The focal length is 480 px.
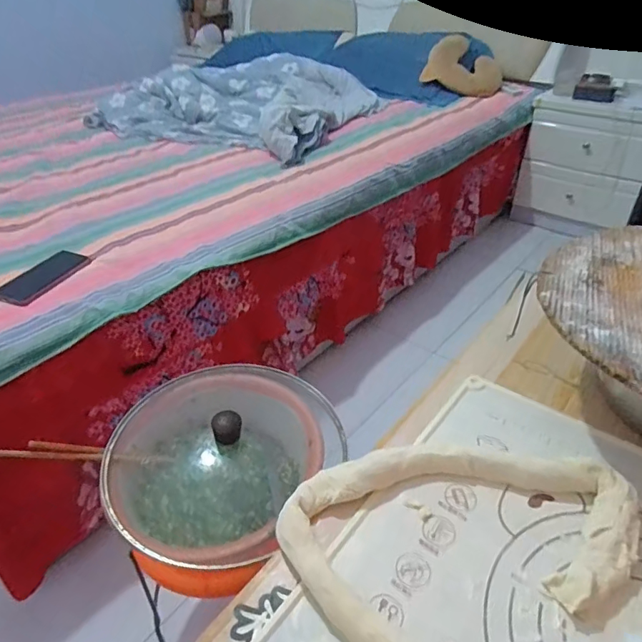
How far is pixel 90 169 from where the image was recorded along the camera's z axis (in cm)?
132.1

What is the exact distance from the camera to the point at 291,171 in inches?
50.15

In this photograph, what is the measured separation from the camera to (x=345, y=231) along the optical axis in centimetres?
123.6

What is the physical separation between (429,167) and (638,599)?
49.88 inches

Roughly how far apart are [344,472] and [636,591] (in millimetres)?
255

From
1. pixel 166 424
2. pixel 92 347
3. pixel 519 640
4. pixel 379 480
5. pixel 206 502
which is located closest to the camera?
pixel 519 640

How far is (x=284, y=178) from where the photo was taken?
4.023 ft

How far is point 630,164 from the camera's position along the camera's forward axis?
1697 millimetres

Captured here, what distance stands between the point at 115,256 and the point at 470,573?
831mm

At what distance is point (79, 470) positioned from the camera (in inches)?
34.27

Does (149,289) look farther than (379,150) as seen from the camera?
No

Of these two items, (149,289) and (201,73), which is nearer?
(149,289)

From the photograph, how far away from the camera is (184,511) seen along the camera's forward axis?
0.644 metres

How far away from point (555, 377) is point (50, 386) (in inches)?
30.17

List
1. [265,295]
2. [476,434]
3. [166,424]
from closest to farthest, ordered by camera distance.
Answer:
1. [476,434]
2. [166,424]
3. [265,295]

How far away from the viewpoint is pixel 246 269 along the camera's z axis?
1.025 m

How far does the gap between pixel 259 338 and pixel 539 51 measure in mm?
1727

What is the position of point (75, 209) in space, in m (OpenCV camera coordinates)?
(-0.569, -0.258, 1.106)

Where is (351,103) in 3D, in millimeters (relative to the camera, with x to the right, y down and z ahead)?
(110, -785, 1721)

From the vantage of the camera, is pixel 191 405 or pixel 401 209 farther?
pixel 401 209

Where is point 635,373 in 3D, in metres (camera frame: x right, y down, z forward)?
(0.267, 0.045, 0.406)

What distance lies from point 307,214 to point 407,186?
0.398 m

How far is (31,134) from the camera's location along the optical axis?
1556mm
